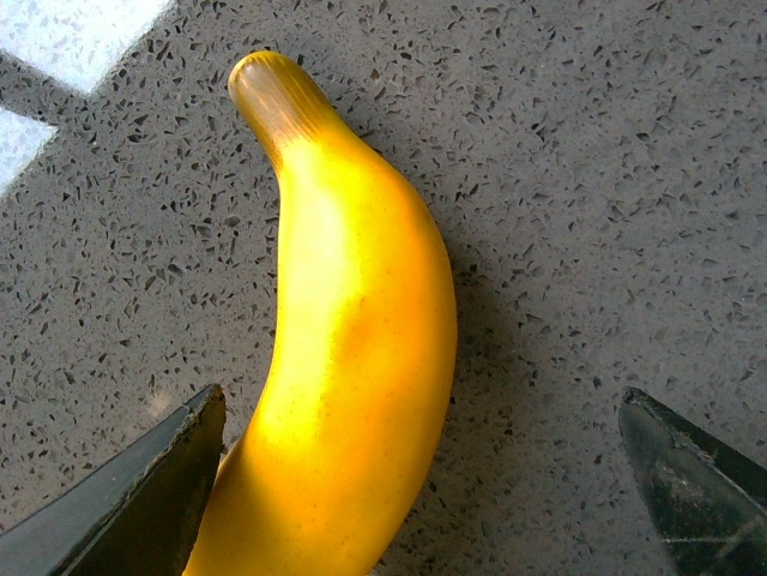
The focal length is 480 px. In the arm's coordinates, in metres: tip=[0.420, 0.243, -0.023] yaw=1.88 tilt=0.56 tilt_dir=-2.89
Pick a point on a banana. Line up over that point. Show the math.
Banana: pixel (320, 480)
Where the gripper would land: (421, 400)
Error right in the image ≈ -0.020 m
Error up in the image ≈ -0.013 m
Image right, in the arm's axes = (cos(yaw), sin(yaw)) = (cos(1.88), sin(1.88)) = (-0.304, 0.953)
Image up, in the arm's axes = (-sin(yaw), cos(yaw)) = (-0.953, -0.304)
Move = error right * image right + error up * image up = -0.020 * (-0.304, 0.953) + (-0.013) * (-0.953, -0.304) = (0.018, -0.015) m
Target = tip + move = (0.420, 0.243) + (0.018, -0.015) = (0.438, 0.228) m
Length of the move = sqrt(0.018^2 + (-0.015)^2) = 0.023 m
Lined up to begin with (within 0.02 m)? 0.023 >= 0.02, so no
